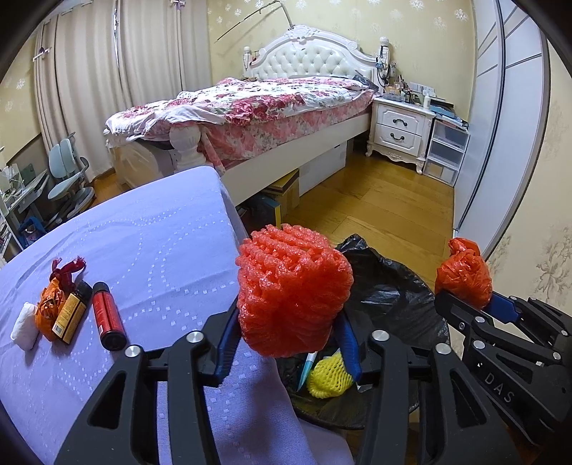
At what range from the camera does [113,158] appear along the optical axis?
148.6 cm

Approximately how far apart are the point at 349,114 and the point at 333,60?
1.064 metres

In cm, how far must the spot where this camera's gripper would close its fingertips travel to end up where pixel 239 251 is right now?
8.5

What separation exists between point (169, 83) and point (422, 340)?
10.929ft

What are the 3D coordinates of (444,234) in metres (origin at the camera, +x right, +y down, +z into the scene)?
(0.912, -0.034, 1.037)

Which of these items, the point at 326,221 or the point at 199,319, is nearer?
the point at 199,319

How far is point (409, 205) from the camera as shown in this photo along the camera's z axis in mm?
1242

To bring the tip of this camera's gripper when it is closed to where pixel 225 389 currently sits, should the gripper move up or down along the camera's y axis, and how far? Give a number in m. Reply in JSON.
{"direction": "down", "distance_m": 0.056}

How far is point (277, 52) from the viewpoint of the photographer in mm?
1886

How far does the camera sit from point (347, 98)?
1138 millimetres

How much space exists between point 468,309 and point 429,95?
2185 mm

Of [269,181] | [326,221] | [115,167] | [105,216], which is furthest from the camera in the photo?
[115,167]

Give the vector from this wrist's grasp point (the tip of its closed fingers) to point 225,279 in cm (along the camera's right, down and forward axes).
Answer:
(-4.9, -0.3, 3.9)

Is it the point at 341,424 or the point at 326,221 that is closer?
the point at 341,424

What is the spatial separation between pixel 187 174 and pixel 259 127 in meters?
0.533

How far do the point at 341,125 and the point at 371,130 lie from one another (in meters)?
0.553

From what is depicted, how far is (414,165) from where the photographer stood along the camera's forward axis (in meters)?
1.654

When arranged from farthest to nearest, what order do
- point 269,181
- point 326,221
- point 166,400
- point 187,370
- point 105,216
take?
point 326,221 > point 269,181 > point 105,216 > point 166,400 > point 187,370

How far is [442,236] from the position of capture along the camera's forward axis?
1026 mm

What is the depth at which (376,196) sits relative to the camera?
1.311 metres

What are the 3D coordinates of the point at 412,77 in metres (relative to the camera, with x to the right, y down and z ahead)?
(1.163, -1.526, 1.366)

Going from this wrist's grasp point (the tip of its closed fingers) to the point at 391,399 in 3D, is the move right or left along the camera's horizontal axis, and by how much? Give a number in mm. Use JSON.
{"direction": "right", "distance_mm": 30}

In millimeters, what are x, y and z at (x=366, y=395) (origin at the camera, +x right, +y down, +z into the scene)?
(113, 218, 239)

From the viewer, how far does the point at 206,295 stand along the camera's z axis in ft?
0.524

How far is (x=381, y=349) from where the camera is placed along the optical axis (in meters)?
0.068

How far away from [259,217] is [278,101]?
57.0 centimetres

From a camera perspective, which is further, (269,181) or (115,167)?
(115,167)
